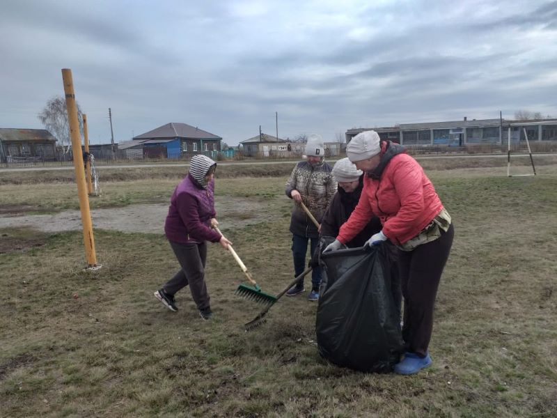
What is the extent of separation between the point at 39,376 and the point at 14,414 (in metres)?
0.45

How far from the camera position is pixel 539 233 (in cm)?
711

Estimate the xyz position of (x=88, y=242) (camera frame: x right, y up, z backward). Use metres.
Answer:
(-2.54, -0.45, -5.57)

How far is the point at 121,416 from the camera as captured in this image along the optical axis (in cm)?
259

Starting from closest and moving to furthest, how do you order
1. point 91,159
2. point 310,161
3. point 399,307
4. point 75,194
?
1. point 399,307
2. point 310,161
3. point 91,159
4. point 75,194

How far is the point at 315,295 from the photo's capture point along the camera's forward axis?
4551 millimetres

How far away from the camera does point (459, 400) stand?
2.56 meters

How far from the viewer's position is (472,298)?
444cm

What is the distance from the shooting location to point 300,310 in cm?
427

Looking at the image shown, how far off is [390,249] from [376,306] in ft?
1.58

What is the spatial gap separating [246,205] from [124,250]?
5.03m

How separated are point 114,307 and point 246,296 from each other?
152 centimetres

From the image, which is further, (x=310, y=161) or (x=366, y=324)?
(x=310, y=161)

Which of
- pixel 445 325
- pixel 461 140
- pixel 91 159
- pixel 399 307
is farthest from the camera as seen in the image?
pixel 461 140

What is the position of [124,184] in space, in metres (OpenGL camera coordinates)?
(-6.80, 1.06, -18.31)

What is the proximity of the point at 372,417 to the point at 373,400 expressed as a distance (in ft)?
0.49

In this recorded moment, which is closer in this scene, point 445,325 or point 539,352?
point 539,352

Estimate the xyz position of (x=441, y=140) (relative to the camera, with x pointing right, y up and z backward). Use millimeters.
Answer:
(23130, 9715, -58844)

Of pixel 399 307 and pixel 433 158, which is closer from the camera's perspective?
pixel 399 307

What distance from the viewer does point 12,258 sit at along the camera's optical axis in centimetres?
635

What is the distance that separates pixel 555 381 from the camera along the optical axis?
2.75 m

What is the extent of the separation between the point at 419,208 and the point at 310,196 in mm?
2011

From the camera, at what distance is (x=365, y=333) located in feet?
9.06
